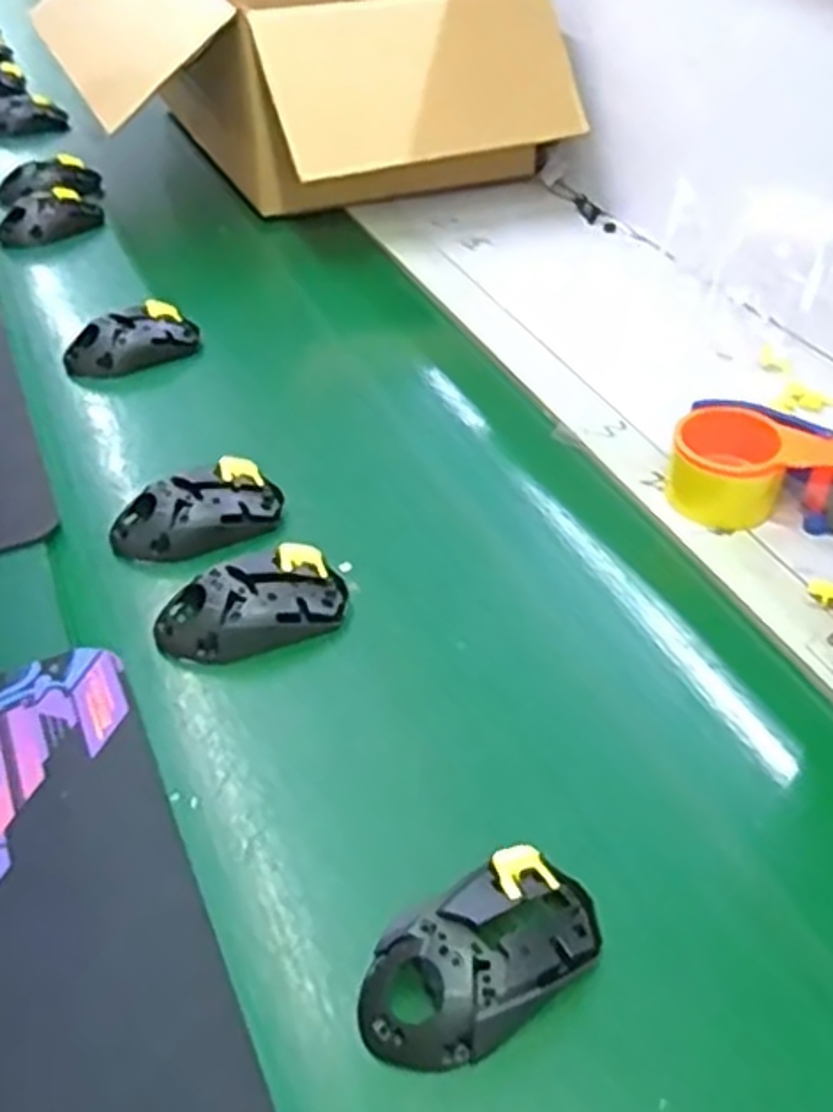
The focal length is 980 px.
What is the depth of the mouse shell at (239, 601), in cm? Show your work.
Edge pixels: (153, 638), (345, 579)
True size ≈ 12.4 cm
Size in pixels = √((345 − 153)² + (638 − 579)²) = 201 px
Depth = focal length × true size / size in pixels = 980 × 12.4 / 201 = 60.5 cm
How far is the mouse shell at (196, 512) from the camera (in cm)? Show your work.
Edge pixels: (108, 536), (282, 493)
True size ≈ 12.5 cm
Size in pixels = √((282 − 108)² + (536 − 493)²) = 179 px
Depth = focal length × true size / size in pixels = 980 × 12.5 / 179 = 68.4 cm
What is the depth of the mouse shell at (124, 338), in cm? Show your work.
Edge pixels: (63, 365), (197, 325)
True size ≈ 12.3 cm
Size in pixels = √((197 − 63)² + (365 − 325)²) = 140 px
Depth = focal length × true size / size in pixels = 980 × 12.3 / 140 = 86.1 cm
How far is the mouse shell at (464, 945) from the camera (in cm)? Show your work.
Edge pixels: (370, 1052), (574, 879)
True size ≈ 12.0 cm
Size in pixels = √((574 − 370)² + (1052 − 879)²) = 267 px
Depth = focal length × true size / size in pixels = 980 × 12.0 / 267 = 44.0 cm
